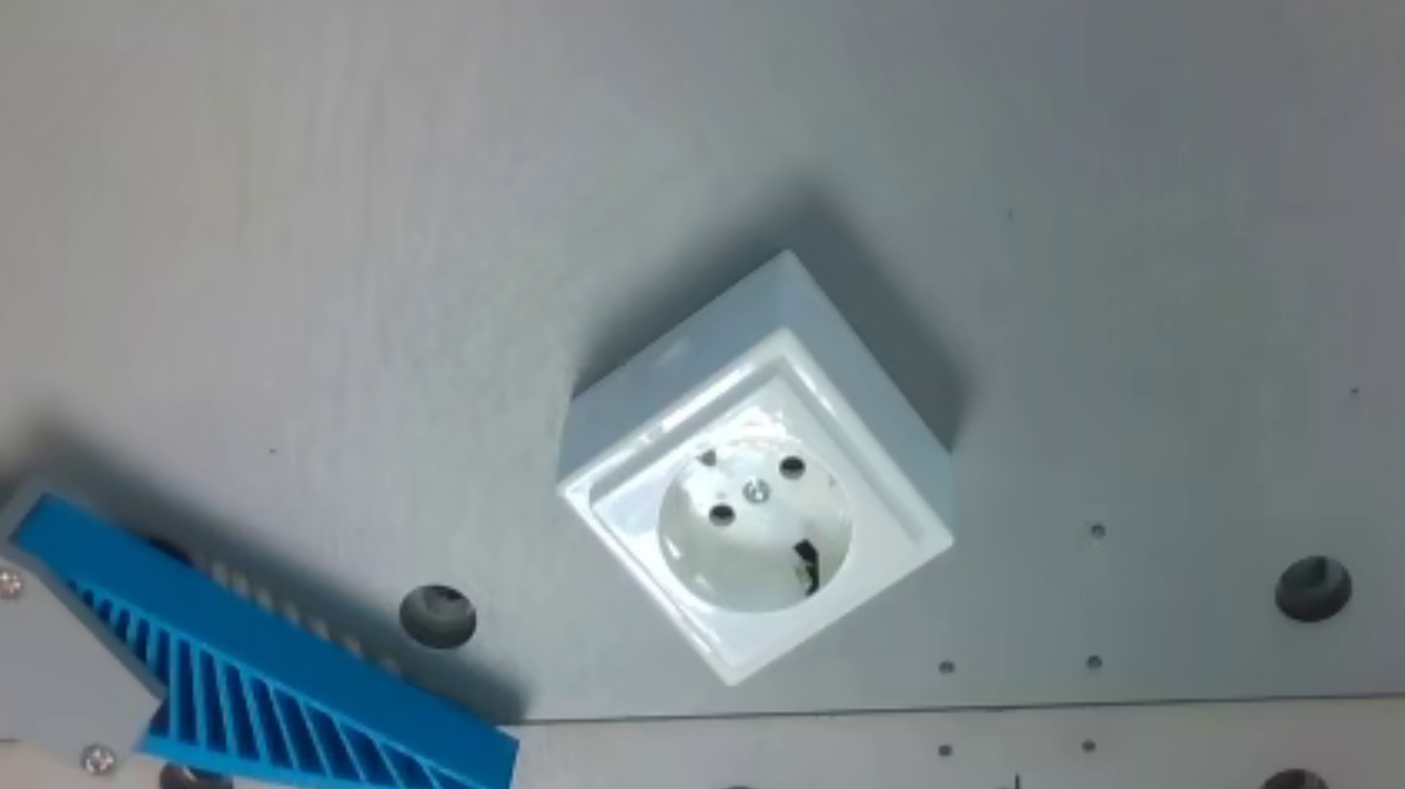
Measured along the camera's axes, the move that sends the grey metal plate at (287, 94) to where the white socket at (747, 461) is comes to 10 cm right, 8 cm down and 0 cm forward.
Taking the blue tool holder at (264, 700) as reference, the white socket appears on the right side in the photo.
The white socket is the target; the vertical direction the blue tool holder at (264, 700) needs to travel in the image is up.
